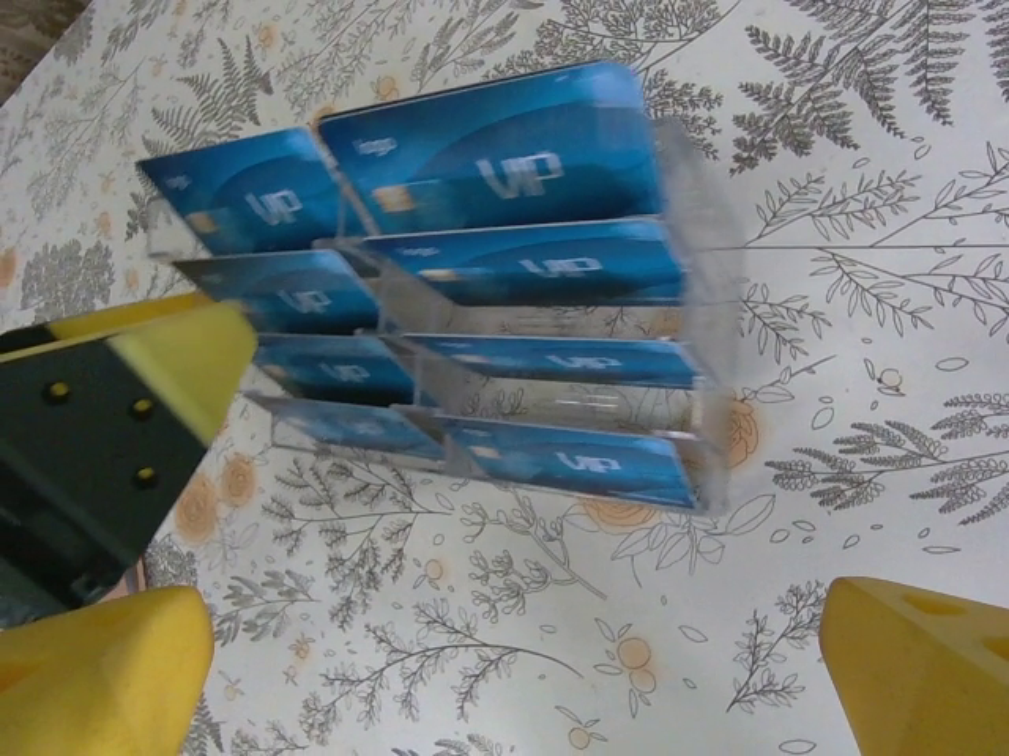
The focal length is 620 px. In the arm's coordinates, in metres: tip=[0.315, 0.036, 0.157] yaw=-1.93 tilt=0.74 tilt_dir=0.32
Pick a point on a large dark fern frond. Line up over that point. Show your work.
Large dark fern frond: pixel (930, 43)
Going straight down, the gripper lands at: (717, 516)
Gap right in the picture ≈ 0.077 m
Gap up in the picture ≈ 0.151 m
Picture right, in the arm's axes = (cos(yaw), sin(yaw)) = (cos(-1.93), sin(-1.93)) = (-0.352, -0.936)
Picture up, in the arm's axes = (-sin(yaw), cos(yaw)) = (0.936, -0.352)
Move = gap right × picture right + gap up × picture up = 0.077 × (-0.352, -0.936) + 0.151 × (0.936, -0.352) = (0.114, -0.125) m
New position = tip + move = (0.315, 0.036) + (0.114, -0.125) = (0.429, -0.089) m
Distance to move = √(0.114² + (-0.125)²) = 0.169 m
Lined up to begin with (within 0.02 m)? 0.169 ≥ 0.02, so no
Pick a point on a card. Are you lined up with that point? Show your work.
Card: pixel (415, 148)
Going straight down, the gripper lands at: (717, 516)
Gap right in the picture ≈ -0.046 m
Gap up in the picture ≈ 0.101 m
Picture right, in the arm's axes = (cos(yaw), sin(yaw)) = (cos(-1.93), sin(-1.93)) = (-0.352, -0.936)
Picture up, in the arm's axes = (-sin(yaw), cos(yaw)) = (0.936, -0.352)
Move = gap right × picture right + gap up × picture up = -0.046 × (-0.352, -0.936) + 0.101 × (0.936, -0.352) = (0.111, 0.008) m
New position = tip + move = (0.315, 0.036) + (0.111, 0.008) = (0.426, 0.044) m
Distance to move = √(0.111² + 0.008²) = 0.111 m
Lined up (within 0.02 m)? 0.111 ≥ 0.02, so no
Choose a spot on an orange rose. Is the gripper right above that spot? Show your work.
Orange rose: pixel (240, 471)
Going straight down, the gripper lands at: (717, 516)
Gap right in the picture ≈ -0.255 m
Gap up in the picture ≈ 0.015 m
Picture right, in the arm's axes = (cos(yaw), sin(yaw)) = (cos(-1.93), sin(-1.93)) = (-0.352, -0.936)
Picture up, in the arm's axes = (-sin(yaw), cos(yaw)) = (0.936, -0.352)
Move = gap right × picture right + gap up × picture up = -0.255 × (-0.352, -0.936) + 0.015 × (0.936, -0.352) = (0.104, 0.233) m
New position = tip + move = (0.315, 0.036) + (0.104, 0.233) = (0.419, 0.269) m
Distance to move = √(0.104² + 0.233²) = 0.255 m
Lined up (within 0.02 m)? 0.255 ≥ 0.02, so no
